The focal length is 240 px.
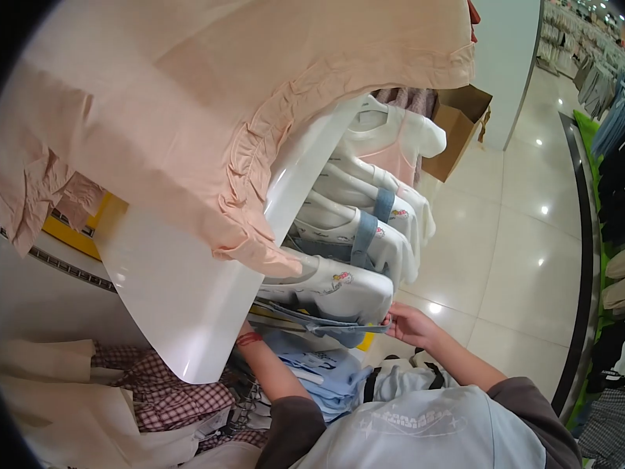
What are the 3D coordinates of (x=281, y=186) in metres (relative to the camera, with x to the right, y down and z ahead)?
(-0.022, -0.034, 0.168)

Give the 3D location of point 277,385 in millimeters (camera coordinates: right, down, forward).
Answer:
(-67, 265, 363)

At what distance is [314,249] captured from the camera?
1.739 feet

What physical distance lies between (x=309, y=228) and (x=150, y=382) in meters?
0.441

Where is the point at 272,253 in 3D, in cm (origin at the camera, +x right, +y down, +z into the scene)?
(-1.5, 0.7, 9.1)

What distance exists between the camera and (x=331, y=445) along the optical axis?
205 mm

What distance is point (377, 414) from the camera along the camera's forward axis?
0.768 ft

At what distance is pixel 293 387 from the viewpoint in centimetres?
37.0

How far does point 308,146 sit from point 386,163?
0.481 m

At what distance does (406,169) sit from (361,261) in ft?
1.008

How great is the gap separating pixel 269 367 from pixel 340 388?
233mm

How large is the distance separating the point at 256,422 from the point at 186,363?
18.97 inches

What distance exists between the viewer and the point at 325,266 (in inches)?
13.90

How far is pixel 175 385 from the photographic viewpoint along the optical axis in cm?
33.9

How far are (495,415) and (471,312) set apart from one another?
1.157 m

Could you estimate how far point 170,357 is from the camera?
135 mm

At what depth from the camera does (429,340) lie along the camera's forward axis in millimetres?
353

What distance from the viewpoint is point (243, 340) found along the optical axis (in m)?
0.412
